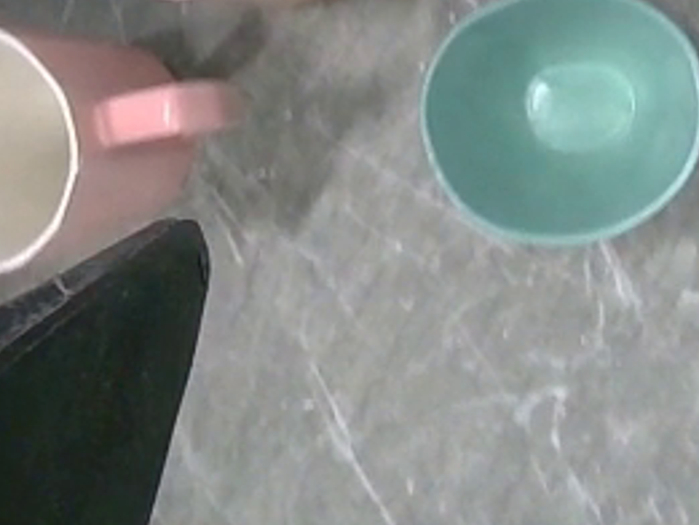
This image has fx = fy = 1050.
Operator: Jaw opening for the teal cup at <566, 108>? Roughly is fine.
Robot: Just about 9 cm.
Operator: Distance, the peach mug at <1, 148> to the teal cup at <566, 108>? Roughly is fine.
Robot: Straight line: 21 cm.
Operator: Could you estimate how far the peach mug at <1, 148> is from the camera? Roughly is fine.
Robot: It's 40 cm away.
